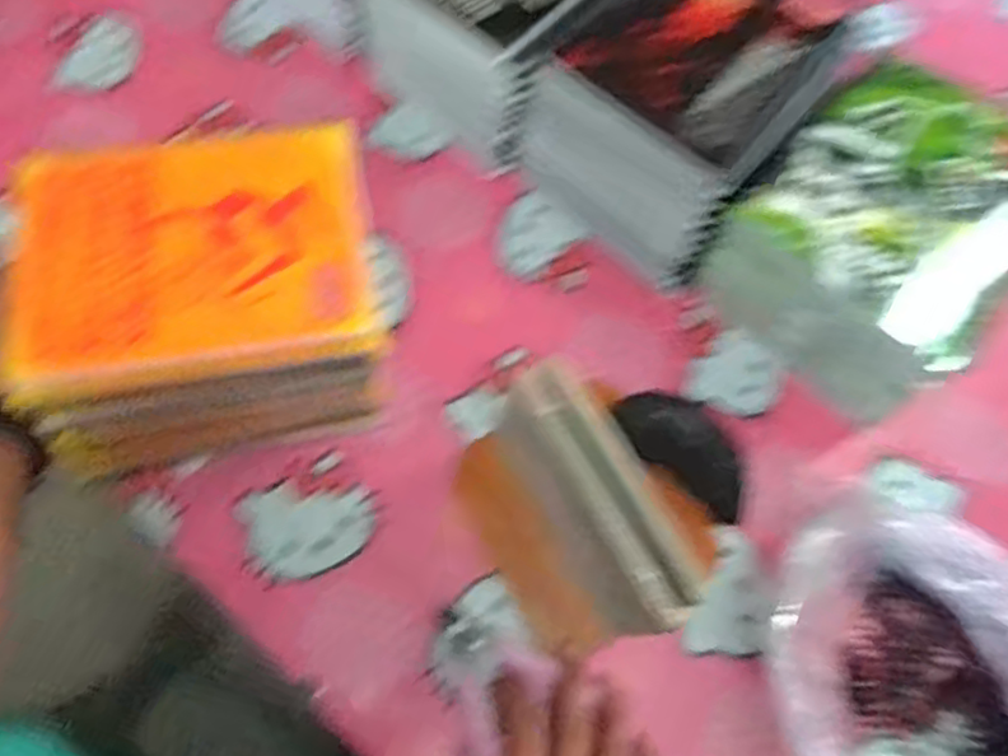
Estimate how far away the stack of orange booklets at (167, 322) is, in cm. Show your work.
Opposite edges: (2, 329), (386, 329)
Physical size ~ 24.7 cm
Size in the image = 386 - 2 = 384 px
Focal length ~ 780 px
Distance = focal length * physical size / size in the image = 780 * 24.7 / 384 = 50.2 cm
